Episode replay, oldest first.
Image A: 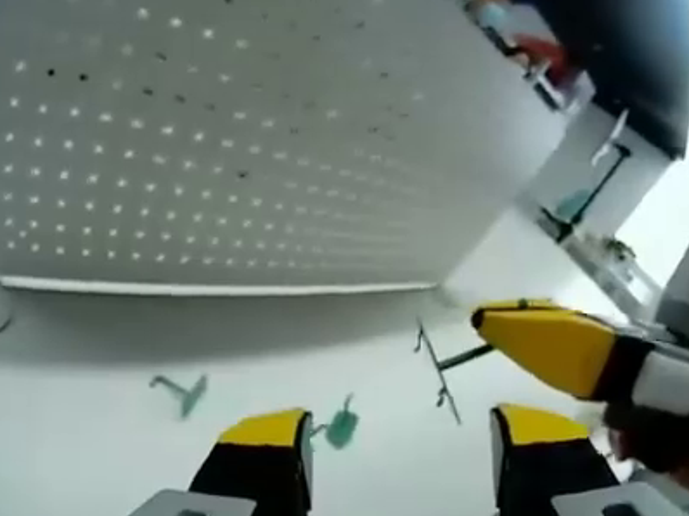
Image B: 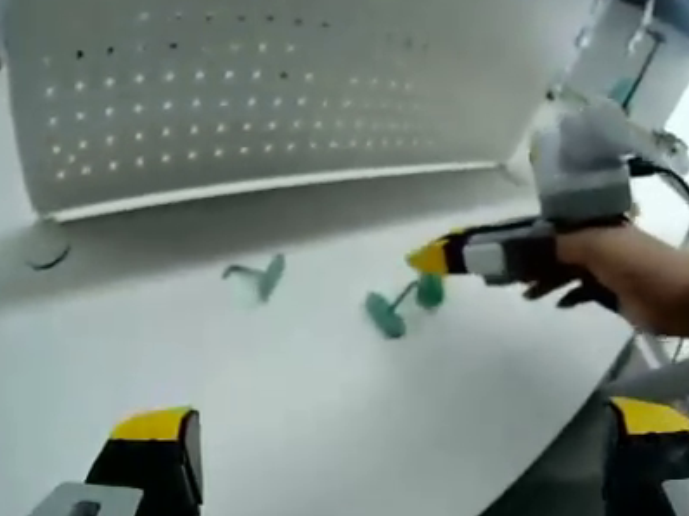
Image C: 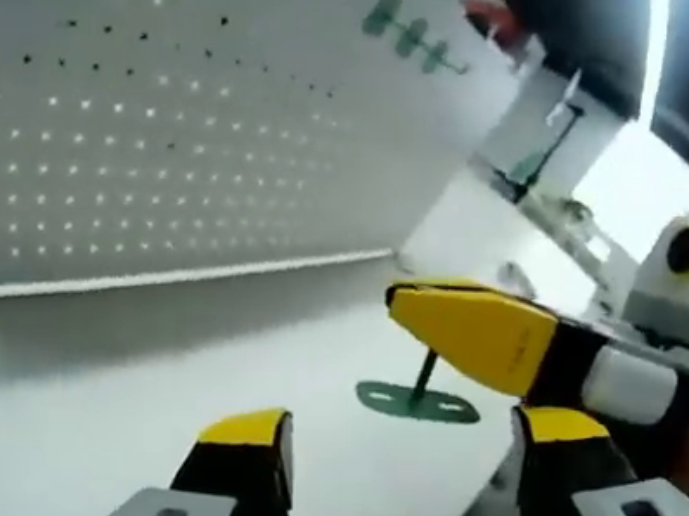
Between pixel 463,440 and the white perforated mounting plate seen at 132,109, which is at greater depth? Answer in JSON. {"result": "pixel 463,440"}
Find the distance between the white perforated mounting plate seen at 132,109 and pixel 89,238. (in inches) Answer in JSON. {"result_in": 4.7}
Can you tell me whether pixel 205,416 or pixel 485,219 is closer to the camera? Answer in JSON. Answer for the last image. {"result": "pixel 205,416"}
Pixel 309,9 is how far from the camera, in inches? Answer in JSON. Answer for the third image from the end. {"result_in": 8.7}
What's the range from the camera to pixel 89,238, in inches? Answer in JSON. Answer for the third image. {"result_in": 10.2}
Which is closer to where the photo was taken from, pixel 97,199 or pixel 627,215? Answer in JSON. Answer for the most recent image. {"result": "pixel 97,199"}
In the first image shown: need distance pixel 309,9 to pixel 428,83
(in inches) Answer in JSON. {"result_in": 5.9}
